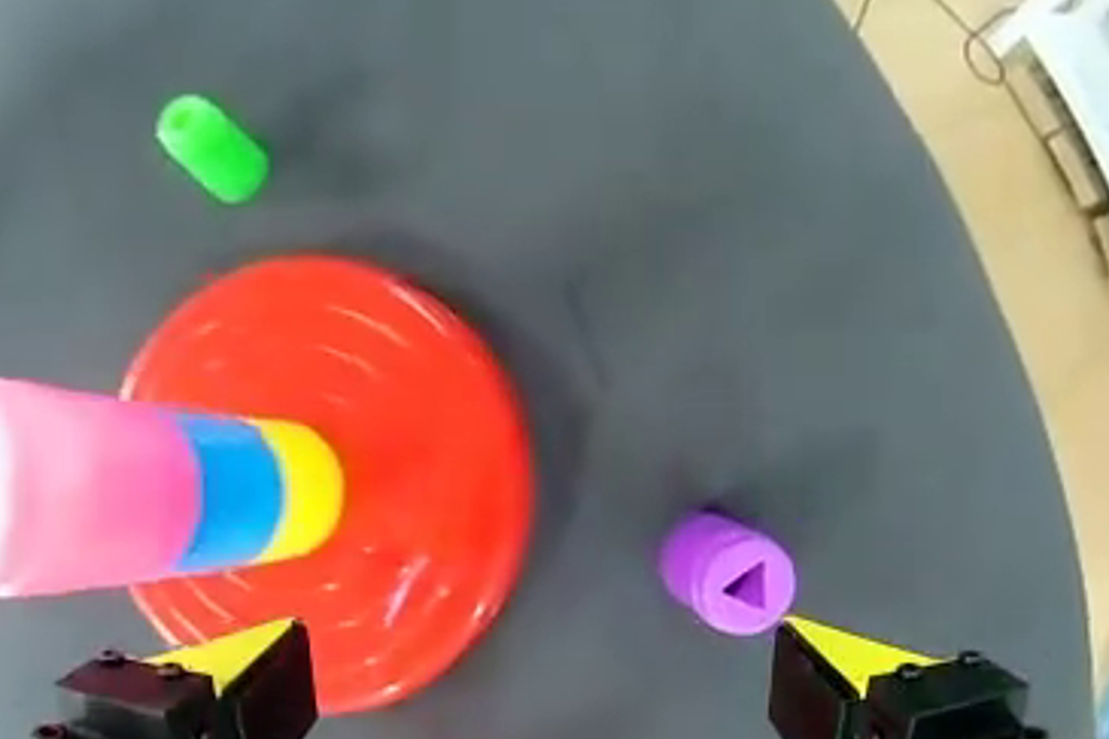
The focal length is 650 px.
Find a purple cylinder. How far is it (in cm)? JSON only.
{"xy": [727, 570], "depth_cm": 18.0}
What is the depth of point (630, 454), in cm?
23.4
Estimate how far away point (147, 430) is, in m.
0.112
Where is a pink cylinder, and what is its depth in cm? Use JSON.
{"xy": [37, 488], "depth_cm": 7.6}
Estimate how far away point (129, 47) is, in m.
0.251
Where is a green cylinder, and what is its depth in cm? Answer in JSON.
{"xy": [208, 144], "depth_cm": 20.1}
